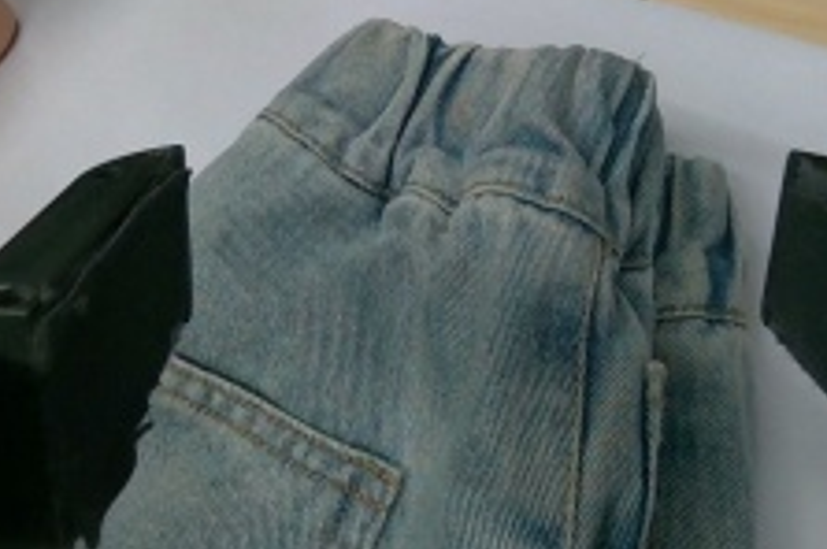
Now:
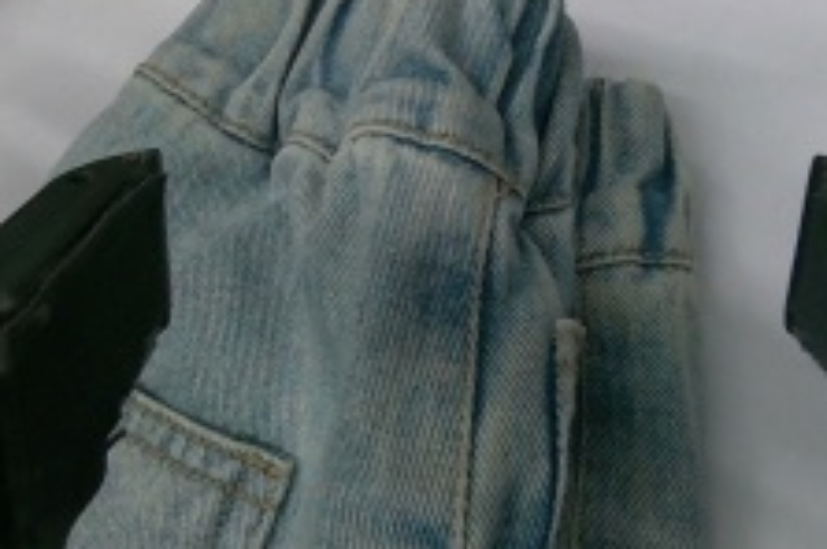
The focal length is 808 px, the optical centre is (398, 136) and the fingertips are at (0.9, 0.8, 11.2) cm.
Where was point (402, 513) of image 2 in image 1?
[521, 515]
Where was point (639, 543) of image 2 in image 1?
out of view
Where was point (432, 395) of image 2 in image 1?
[547, 417]
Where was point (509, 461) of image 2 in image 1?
[610, 478]
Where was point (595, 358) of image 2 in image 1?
[665, 398]
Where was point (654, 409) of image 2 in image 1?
[717, 446]
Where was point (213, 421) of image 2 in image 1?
[330, 429]
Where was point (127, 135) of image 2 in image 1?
[256, 172]
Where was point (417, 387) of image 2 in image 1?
[535, 410]
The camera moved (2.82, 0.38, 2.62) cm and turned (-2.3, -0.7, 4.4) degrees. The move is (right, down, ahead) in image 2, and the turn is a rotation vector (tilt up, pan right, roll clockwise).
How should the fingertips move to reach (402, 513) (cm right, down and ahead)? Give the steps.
Match in image 1: (521, 515)
Lens distortion: small
Without the rotation = (521, 515) rotated by (2.3, 0.7, -4.4) degrees = (556, 466)
Disparity in x = 556 − 402 = 154 px
Pixels from centre = 556 − 398 = 158 px
Depth = (focal length × move right − pixels from centre × move ahead) ÷ disparity = (808 × 2.82 − 158 × 2.62) ÷ 154 = (2278.56 − 413.96) ÷ 154 = 1864.6 ÷ 154 = 12.1 cm
Right of the camera = (x − centre x) × depth ÷ focal length = (402 − 398) × 12.1 ÷ 808 = 0.1 cm
Down from the camera = (y − centre y) × depth ÷ focal length = (513 − 136) × 12.1 ÷ 808 = 5.6 cm
Offset = (right, down, depth) − fingertips = (0.1, 5.6, 12.1) − (0.9, 0.8, 11.2) = (-0.8, 4.8, 0.9) cm
Between the fingers? no
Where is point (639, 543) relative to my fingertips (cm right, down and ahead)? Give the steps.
Match in image 1: out of view, so can't triangulate
Depth ≈ 14.0 cm
Right of the camera = (x − centre x) × depth ÷ focal length = (639 − 398) × 14.0 ÷ 808 = 4.2 cm
Down from the camera = (y − centre y) × depth ÷ focal length = (543 − 136) × 14.0 ÷ 808 = 7.1 cm
Offset = (right, down, depth) − fingertips = (4.2, 7.1, 14.0) − (0.9, 0.8, 11.2) = (3.3, 6.3, 2.8) cm
Between the fingers? no
